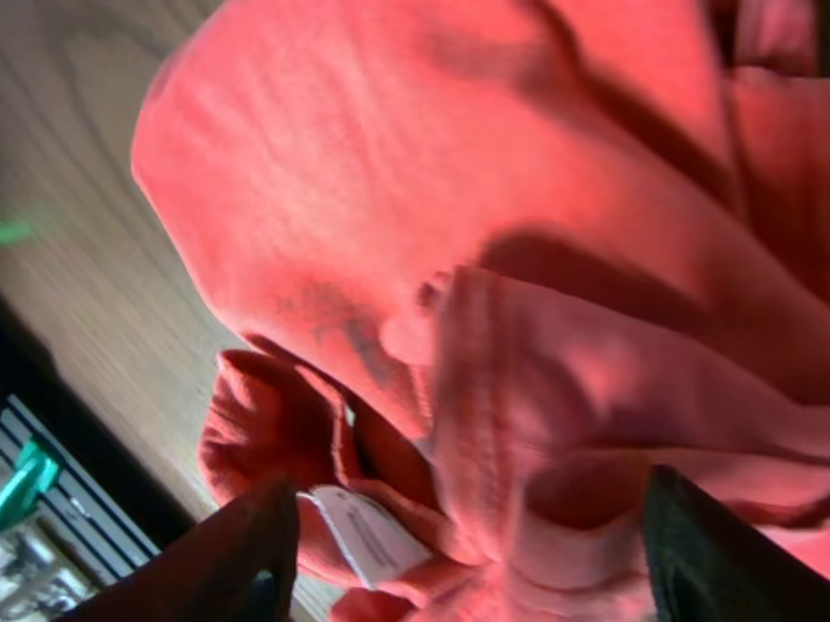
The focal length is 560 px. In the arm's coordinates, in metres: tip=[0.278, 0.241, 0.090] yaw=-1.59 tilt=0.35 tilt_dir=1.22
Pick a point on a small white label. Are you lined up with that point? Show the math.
Small white label: at (381, 550)
Where the gripper would land: (487, 474)
Gap right in the image ≈ -0.038 m
Gap up in the image ≈ -0.048 m
Image right, in the arm's axes = (cos(yaw), sin(yaw)) = (cos(-1.59), sin(-1.59)) = (-0.019, -1.000)
Image up, in the arm's axes = (-sin(yaw), cos(yaw)) = (1.000, -0.019)
Move = gap right · image right + gap up · image up = -0.038 · (-0.019, -1.000) + (-0.048) · (1.000, -0.019) = (-0.047, 0.039) m
Goal = tip + move = (0.278, 0.241) + (-0.047, 0.039) = (0.231, 0.280) m
Distance to move = √((-0.047)² + 0.039²) = 0.061 m
Lined up (within 0.02 m)? 0.061 ≥ 0.02, so no
